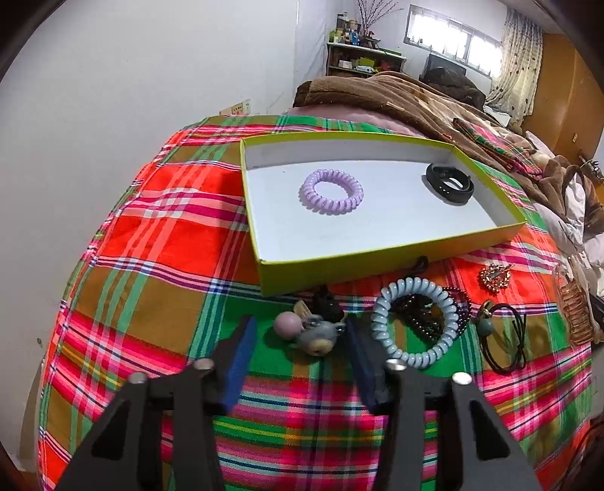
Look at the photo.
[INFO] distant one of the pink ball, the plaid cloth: plaid cloth
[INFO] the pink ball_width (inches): 0.6
